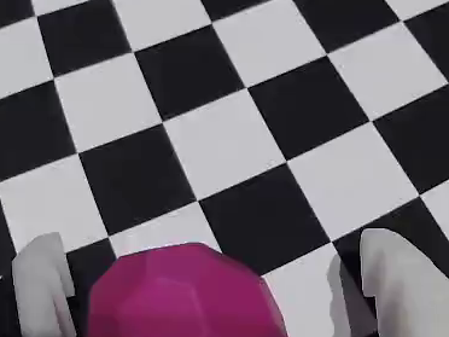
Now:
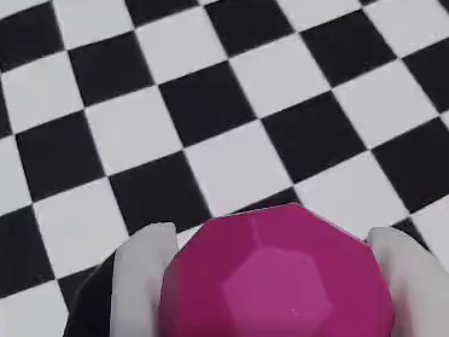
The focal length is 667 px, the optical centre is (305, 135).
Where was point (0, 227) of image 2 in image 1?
out of view
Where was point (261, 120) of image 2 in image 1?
[248, 89]
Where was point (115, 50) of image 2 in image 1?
[88, 15]
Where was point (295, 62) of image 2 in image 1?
[285, 26]
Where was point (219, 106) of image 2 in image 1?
[202, 75]
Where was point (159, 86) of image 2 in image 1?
[136, 53]
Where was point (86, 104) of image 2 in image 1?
[55, 74]
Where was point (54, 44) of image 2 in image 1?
[24, 10]
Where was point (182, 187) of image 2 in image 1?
[161, 165]
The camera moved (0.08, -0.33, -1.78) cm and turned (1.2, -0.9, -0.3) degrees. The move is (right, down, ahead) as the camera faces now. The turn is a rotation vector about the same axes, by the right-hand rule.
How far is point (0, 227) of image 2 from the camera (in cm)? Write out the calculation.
Same point in image 1: out of view, so can't triangulate
Estimated depth ≈ 14.4 cm
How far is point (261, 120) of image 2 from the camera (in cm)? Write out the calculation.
Same point in image 1: (248, 89)
Lens distortion: small
Without the rotation = (248, 89) rotated by (-1.2, 0.9, 0.3) degrees = (259, 103)
Parallax in y = 103 − 120 = -17 px
Pixels from centre = 103 − 135 = -32 px
Depth = (focal length × move down − pixels from centre × move ahead) ÷ parallax = (667 × (-0.33) − (-32) × (-1.78)) ÷ (-17) = (-220.11 − 56.96) ÷ (-17) = -277.07 ÷ (-17) = 16.3 cm
